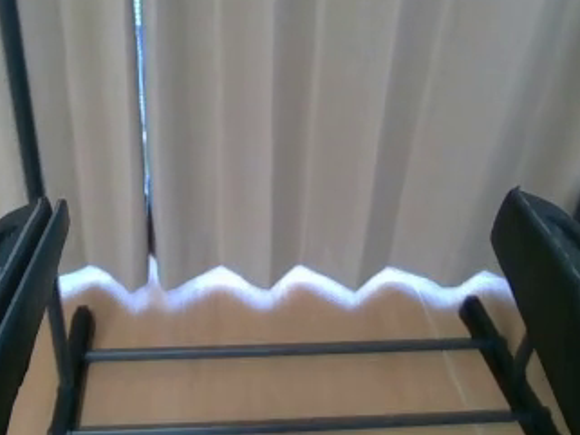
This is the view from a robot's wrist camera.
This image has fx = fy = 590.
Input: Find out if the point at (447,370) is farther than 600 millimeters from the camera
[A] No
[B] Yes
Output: [B] Yes
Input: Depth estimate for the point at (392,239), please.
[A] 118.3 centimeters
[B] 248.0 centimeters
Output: [A] 118.3 centimeters
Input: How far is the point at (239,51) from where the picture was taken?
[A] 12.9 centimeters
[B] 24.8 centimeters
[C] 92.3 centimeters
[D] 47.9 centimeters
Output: [C] 92.3 centimeters
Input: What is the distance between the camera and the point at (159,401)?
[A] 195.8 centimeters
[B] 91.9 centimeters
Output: [B] 91.9 centimeters
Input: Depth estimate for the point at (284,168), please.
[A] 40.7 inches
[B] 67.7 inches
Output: [A] 40.7 inches
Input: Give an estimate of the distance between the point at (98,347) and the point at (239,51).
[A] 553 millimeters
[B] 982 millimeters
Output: [A] 553 millimeters
